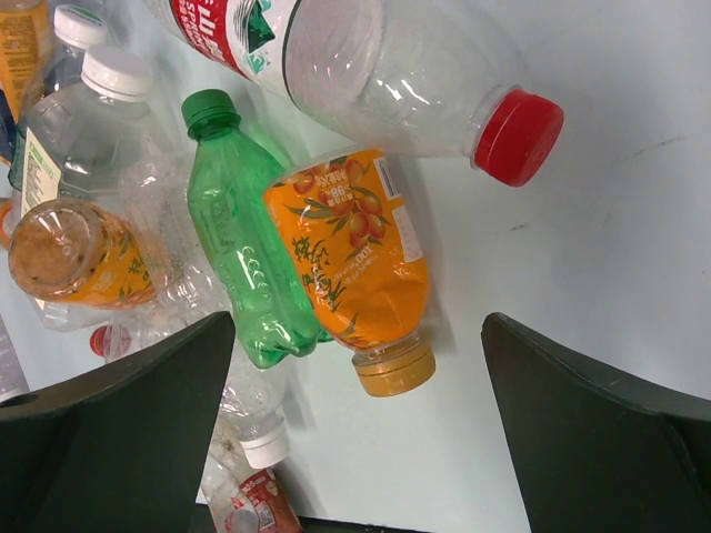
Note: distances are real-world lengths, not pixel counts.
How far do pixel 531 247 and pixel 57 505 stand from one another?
0.180 meters

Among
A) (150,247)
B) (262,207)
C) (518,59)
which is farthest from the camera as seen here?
(150,247)

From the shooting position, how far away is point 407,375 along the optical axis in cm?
20.3

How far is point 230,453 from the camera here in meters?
0.325

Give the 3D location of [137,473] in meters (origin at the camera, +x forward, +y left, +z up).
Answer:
(0.087, 0.045, -0.042)

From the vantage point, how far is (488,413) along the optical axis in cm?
22.3

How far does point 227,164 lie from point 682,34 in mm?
201

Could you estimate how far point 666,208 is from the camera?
0.159 metres

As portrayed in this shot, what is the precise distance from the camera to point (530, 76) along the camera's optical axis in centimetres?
17.4

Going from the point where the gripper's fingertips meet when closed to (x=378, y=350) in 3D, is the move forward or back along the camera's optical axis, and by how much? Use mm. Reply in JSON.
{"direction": "forward", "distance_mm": 54}

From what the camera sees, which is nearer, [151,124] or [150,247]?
[150,247]

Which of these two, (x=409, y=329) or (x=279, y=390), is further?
(x=279, y=390)

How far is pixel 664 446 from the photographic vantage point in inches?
2.30

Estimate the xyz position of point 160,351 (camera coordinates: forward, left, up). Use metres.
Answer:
(0.104, 0.048, -0.020)

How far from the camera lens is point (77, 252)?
0.244 metres

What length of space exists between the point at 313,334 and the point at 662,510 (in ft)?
0.592

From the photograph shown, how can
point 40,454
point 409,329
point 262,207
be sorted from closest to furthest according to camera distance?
point 40,454 < point 409,329 < point 262,207

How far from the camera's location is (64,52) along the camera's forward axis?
0.303 m

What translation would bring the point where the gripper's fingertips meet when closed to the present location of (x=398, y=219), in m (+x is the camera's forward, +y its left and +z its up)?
(0.046, -0.018, 0.039)

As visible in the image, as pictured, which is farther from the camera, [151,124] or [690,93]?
[151,124]

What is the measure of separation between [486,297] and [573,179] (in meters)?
0.066

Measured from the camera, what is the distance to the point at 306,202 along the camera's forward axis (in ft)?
0.593

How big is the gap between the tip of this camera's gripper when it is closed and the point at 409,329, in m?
0.059

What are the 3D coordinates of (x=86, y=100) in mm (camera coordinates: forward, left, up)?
(271, 174, 107)

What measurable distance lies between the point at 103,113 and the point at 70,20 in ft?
0.257

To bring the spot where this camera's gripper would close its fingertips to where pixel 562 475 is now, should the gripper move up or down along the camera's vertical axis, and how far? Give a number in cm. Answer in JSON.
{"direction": "down", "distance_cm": 2.6}

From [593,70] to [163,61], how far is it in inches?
10.99
